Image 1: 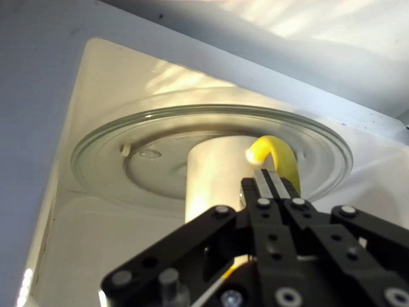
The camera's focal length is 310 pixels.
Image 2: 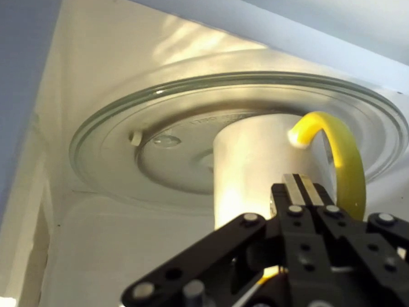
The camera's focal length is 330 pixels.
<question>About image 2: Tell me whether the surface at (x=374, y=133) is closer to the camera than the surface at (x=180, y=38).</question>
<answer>no</answer>
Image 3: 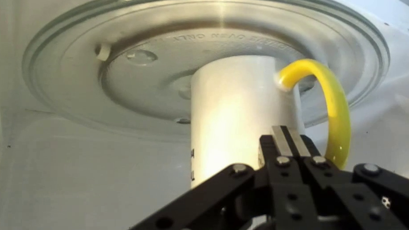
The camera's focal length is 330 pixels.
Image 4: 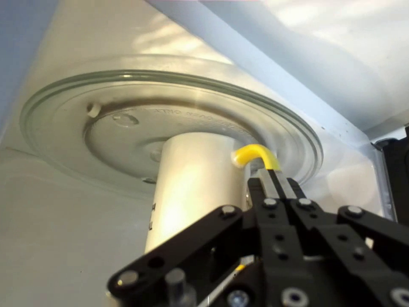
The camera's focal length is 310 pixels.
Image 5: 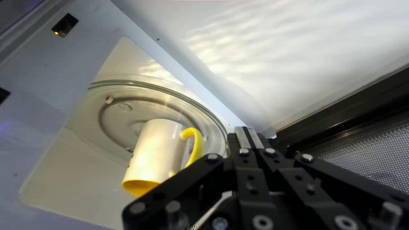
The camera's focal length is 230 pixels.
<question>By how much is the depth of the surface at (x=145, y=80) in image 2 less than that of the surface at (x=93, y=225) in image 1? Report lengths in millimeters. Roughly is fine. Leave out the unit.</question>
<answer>204</answer>
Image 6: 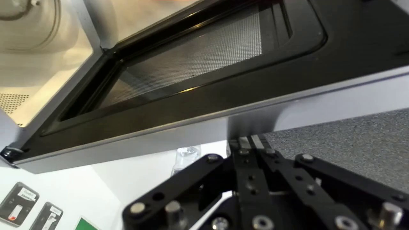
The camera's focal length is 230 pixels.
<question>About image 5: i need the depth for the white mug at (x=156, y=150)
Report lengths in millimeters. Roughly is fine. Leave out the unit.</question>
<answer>315</answer>
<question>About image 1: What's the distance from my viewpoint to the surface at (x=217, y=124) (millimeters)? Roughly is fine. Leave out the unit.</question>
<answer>230</answer>
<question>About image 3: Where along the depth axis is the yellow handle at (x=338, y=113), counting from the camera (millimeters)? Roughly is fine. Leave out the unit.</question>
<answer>156</answer>
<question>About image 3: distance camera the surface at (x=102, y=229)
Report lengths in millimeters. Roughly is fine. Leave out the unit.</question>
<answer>338</answer>
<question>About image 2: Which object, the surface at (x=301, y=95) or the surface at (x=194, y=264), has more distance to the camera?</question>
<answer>surface at (x=301, y=95)</answer>
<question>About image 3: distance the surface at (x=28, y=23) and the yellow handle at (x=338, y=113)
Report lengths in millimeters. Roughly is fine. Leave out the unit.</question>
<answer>167</answer>
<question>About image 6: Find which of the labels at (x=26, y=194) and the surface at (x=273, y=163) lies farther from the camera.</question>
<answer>labels at (x=26, y=194)</answer>
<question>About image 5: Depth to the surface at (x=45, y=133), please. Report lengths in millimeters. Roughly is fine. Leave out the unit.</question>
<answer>151</answer>
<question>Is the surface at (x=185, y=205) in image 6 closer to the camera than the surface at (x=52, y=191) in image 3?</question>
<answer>yes</answer>
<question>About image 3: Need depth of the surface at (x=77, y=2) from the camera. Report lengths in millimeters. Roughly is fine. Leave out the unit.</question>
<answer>165</answer>
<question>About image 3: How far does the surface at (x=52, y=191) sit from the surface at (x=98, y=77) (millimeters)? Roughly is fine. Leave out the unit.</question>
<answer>156</answer>
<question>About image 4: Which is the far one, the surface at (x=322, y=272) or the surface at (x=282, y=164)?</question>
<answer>surface at (x=282, y=164)</answer>
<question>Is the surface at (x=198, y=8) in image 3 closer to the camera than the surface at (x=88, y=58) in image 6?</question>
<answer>yes</answer>
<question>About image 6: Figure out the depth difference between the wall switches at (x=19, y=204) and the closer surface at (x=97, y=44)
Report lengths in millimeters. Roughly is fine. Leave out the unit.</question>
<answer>222</answer>
